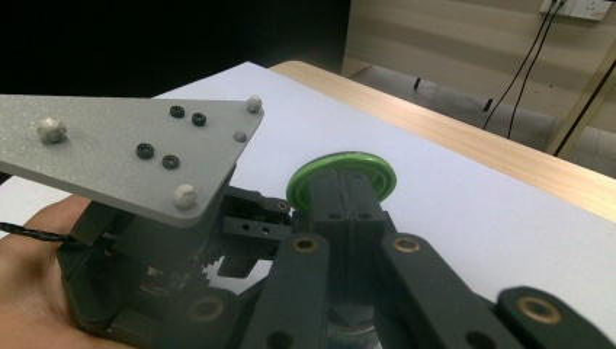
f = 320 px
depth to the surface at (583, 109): 110.2 cm
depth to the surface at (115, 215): 7.6 cm
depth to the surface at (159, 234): 8.0 cm
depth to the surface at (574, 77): 108.3 cm
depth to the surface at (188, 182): 7.0 cm
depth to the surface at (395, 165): 31.9 cm
